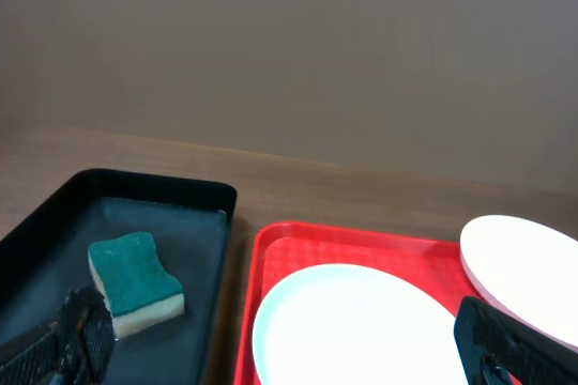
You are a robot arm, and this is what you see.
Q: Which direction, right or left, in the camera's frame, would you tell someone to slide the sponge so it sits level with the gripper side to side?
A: right
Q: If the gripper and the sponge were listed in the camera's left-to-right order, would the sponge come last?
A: no
